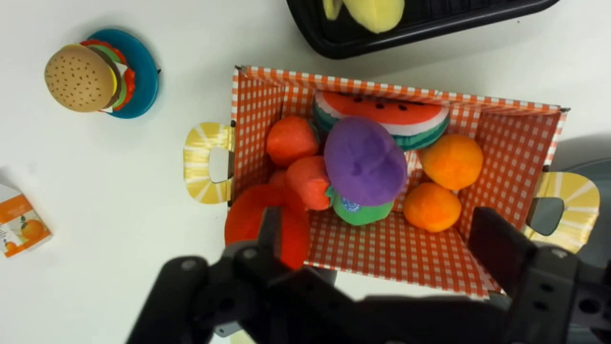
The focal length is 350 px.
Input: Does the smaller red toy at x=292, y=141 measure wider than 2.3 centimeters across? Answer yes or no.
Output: yes
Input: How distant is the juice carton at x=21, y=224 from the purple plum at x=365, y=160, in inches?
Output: approximately 18 inches
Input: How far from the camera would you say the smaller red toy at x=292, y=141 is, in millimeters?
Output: approximately 339 millimeters
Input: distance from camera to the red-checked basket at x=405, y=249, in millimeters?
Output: approximately 362 millimeters
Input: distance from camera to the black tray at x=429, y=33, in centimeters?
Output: approximately 32 centimeters
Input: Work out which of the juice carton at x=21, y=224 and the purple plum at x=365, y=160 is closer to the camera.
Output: the purple plum
